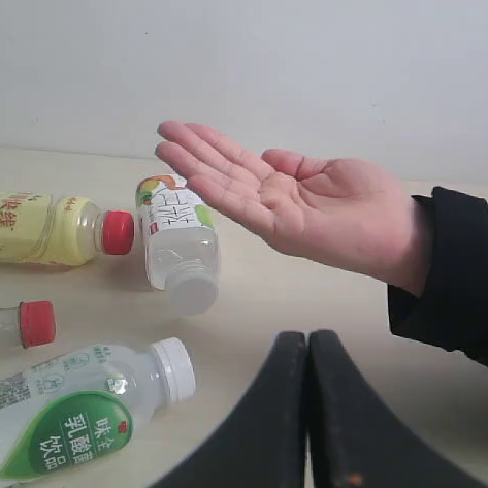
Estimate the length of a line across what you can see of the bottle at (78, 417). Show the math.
True span ≈ 5.9 cm
Endpoints: (58, 357), (92, 459)
Span in pixels = sqrt((92 - 58)^2 + (459 - 357)^2) = 108 px
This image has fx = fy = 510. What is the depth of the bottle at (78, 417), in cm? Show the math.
Distance = focal length * true span / span in pixels = 510 * 5.9 / 108 = 27.9 cm
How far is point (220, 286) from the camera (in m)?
0.460
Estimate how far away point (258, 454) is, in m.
0.070
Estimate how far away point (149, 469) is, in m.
0.304
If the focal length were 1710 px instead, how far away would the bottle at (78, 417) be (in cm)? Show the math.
Distance = focal length * true span / span in pixels = 1710 * 5.9 / 108 = 93.4 cm
